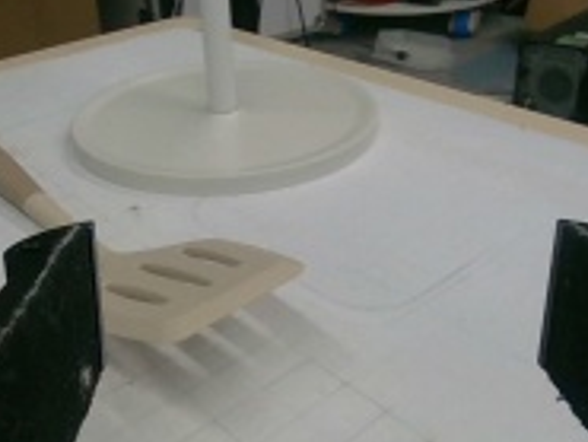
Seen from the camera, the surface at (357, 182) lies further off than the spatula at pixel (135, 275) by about 4.8 in.
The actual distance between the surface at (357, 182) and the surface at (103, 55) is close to 13.4 in.
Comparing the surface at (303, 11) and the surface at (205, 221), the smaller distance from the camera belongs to the surface at (205, 221).
